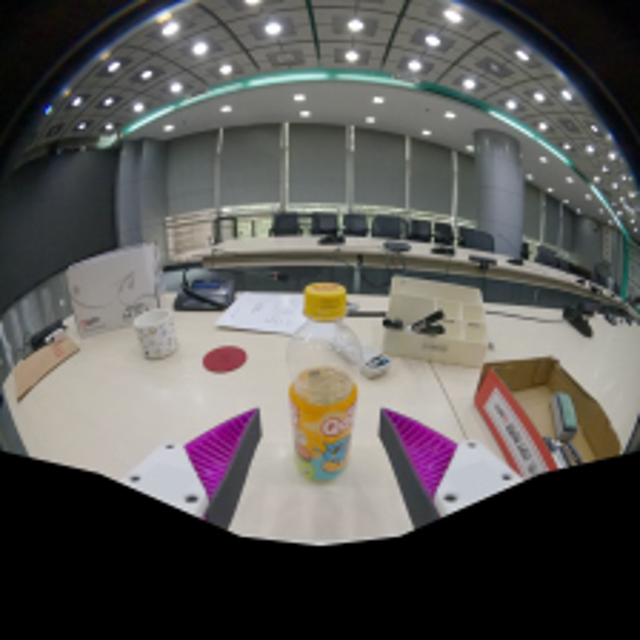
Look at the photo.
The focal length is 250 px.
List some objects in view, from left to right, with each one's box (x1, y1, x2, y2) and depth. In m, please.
white patterned cup: [134, 309, 177, 360]; 0.417 m
red round coaster: [203, 346, 246, 374]; 0.460 m
black office chair: [211, 217, 237, 246]; 4.625 m
white paper sheet: [217, 291, 306, 334]; 0.642 m
black office chair: [269, 211, 303, 237]; 4.585 m
orange juice bottle: [289, 283, 363, 480]; 0.175 m
black office chair: [311, 211, 337, 234]; 4.663 m
black office chair: [343, 214, 369, 237]; 4.770 m
black office chair: [371, 214, 403, 240]; 4.559 m
white box: [383, 277, 489, 366]; 0.419 m
black office chair: [409, 220, 431, 243]; 4.812 m
black clip: [411, 311, 446, 334]; 0.424 m
black office chair: [434, 223, 454, 246]; 5.066 m
black office chair: [460, 226, 494, 251]; 2.757 m

